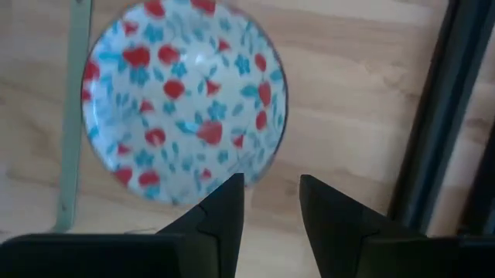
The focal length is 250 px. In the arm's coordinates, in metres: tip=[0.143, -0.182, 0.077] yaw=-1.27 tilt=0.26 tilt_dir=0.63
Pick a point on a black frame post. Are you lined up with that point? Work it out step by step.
Black frame post: at (441, 116)
Spot straight below the gripper: (270, 151)
Gap right in the picture ≈ 0.116 m
Gap up in the picture ≈ 0.029 m
Picture right, in the arm's axes = (cos(yaw), sin(yaw)) = (cos(-1.27), sin(-1.27)) = (0.296, -0.955)
Picture up, in the arm's axes = (-sin(yaw), cos(yaw)) = (0.955, 0.296)
Move = gap right · picture right + gap up · picture up = 0.116 · (0.296, -0.955) + 0.029 · (0.955, 0.296) = (0.062, -0.102) m
Target = tip + move = (0.143, -0.182) + (0.062, -0.102) = (0.205, -0.284) m
Length of the move = √(0.062² + (-0.102)²) = 0.119 m
Lined up (within 0.02 m)? 0.119 ≥ 0.02, so no
